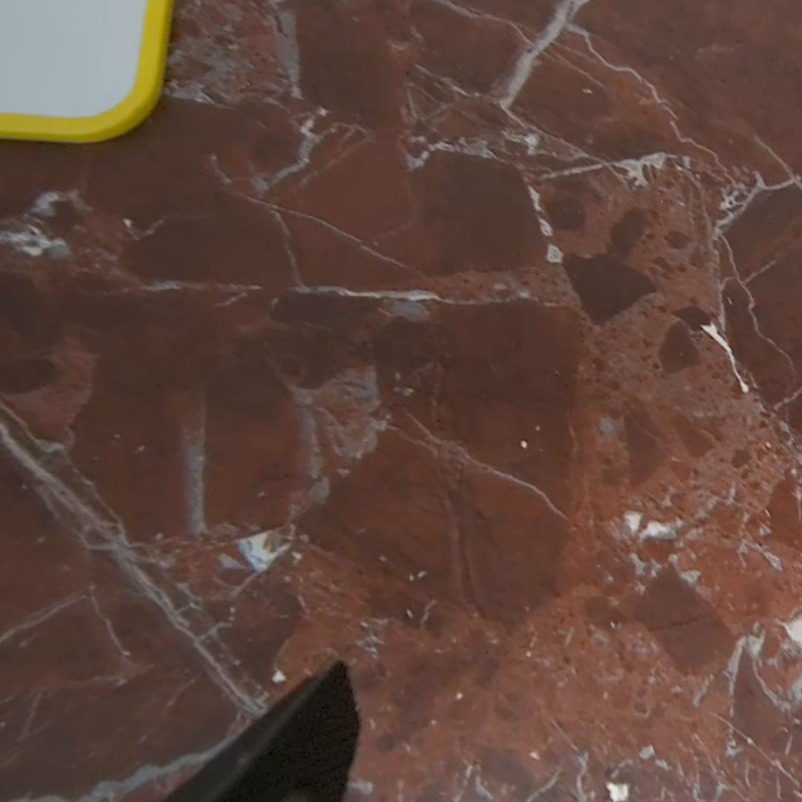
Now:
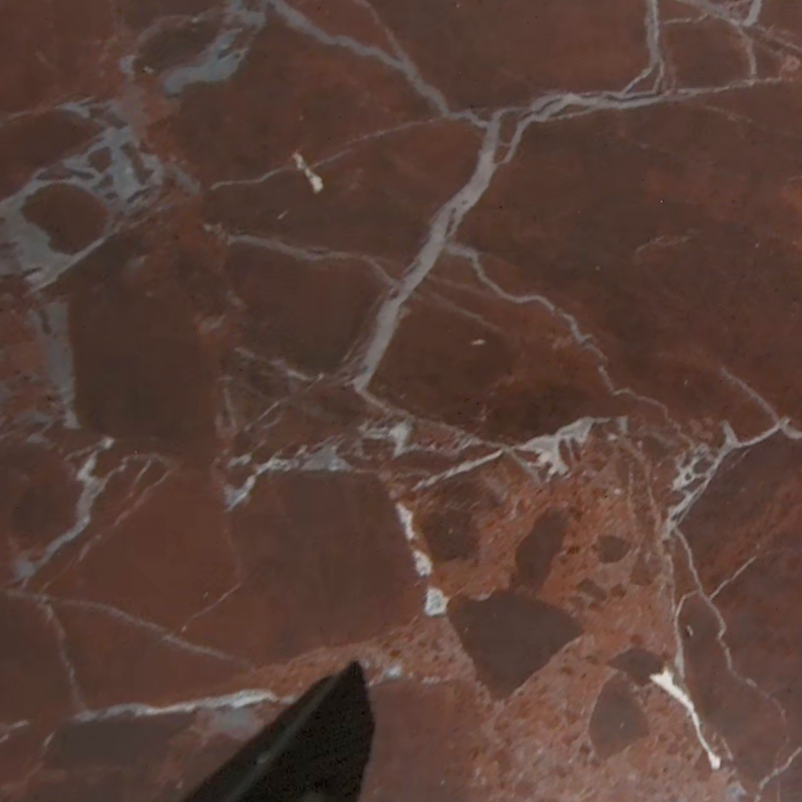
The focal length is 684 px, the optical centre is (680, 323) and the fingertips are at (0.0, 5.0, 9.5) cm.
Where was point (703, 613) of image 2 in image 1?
[738, 292]
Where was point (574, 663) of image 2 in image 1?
[649, 309]
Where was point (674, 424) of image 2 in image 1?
[722, 167]
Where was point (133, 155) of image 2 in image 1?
out of view
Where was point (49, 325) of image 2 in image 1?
[281, 27]
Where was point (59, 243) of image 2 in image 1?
out of view
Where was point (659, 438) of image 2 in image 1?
[711, 174]
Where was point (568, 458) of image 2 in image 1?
[648, 177]
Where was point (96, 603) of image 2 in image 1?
[312, 216]
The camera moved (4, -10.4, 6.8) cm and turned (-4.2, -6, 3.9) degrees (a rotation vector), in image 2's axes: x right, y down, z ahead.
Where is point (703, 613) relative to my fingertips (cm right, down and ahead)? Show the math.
Same point in image 1: (738, 292)
Lens distortion: small
Without the rotation = (738, 292) rotated by (4.2, 6, -3.9) degrees = (808, 234)
Parallax in y = 234 - 613 = -379 px
Pixels from centre = 234 - 323 = -89 px
Depth = (focal length · move down - pixels from centre · move ahead) / parallax = (684 · (-10.4) - (-89) · 6.8) / (-379) = (-7113.6 - (-605.2)) / (-379) = -6508.4 / (-379) = 17.2 cm
Right of the camera ≈ 0.6 cm
Down from the camera ≈ 6.8 cm
Offset = (right, down, depth) - fingertips = (0.6, 6.8, 17.2) - (0.0, 5.0, 9.5) = (0.6, 1.8, 7.7) cm
Between the fingers? no
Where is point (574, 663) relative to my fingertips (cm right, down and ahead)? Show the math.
Same point in image 1: (649, 309)
Lens distortion: small
Without the rotation = (649, 309) rotated by (4.2, 6, -3.9) degrees = (718, 258)
Parallax in y = 258 - 663 = -405 px
Pixels from centre = 258 - 323 = -65 px
Depth = (focal length · move down - pixels from centre · move ahead) / parallax = (684 · (-10.4) - (-65) · 6.8) / (-405) = (-7113.6 - (-442)) / (-405) = -6671.6 / (-405) = 16.5 cm
Right of the camera ≈ -2.6 cm
Down from the camera ≈ 7.7 cm
Offset = (right, down, depth) - fingertips = (-2.6, 7.7, 16.5) - (0.0, 5.0, 9.5) = (-2.6, 2.7, 7.0) cm
Between the fingers? no
